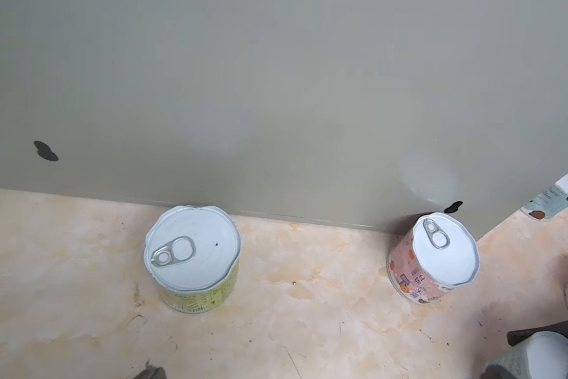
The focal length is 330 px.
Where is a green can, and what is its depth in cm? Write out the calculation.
Pixel: (192, 258)
Endpoints: (143, 259), (238, 261)
Span in pixels = √((238 - 143)² + (261 - 259)²) = 95 px
Actual span ≈ 7.3 cm
Depth = focal length × actual span / span in pixels = 330 × 7.3 / 95 = 25.4 cm
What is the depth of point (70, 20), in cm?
18.5
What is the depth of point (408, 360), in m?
0.33
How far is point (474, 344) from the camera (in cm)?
35.5
